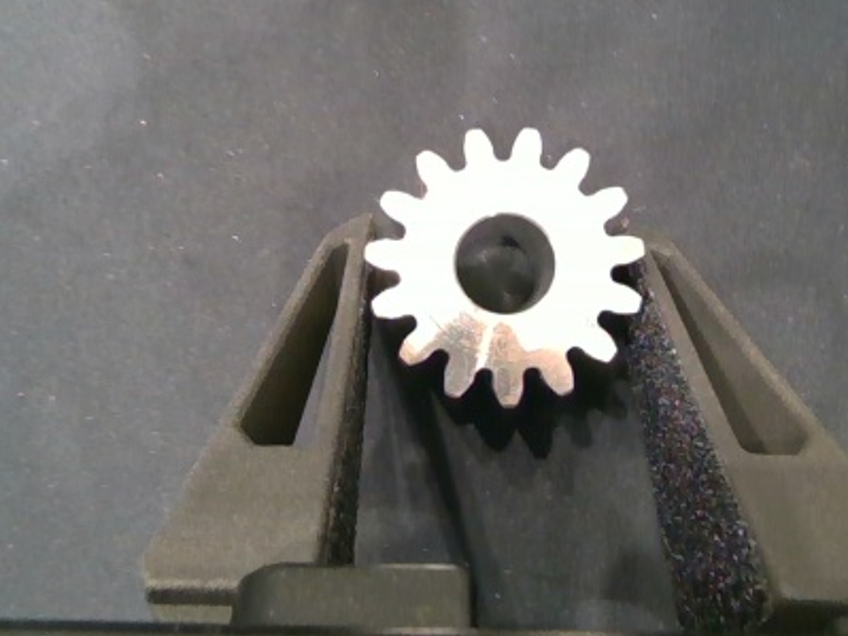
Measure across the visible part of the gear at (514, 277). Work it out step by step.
True size ≈ 3.8 cm
Endpoints: (418, 175), (589, 356)
Size in pixels = sqrt((589 - 418)^2 + (356 - 175)^2) = 249 px
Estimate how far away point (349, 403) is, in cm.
8.4
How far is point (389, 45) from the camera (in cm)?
13.5
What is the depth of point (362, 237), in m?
0.114
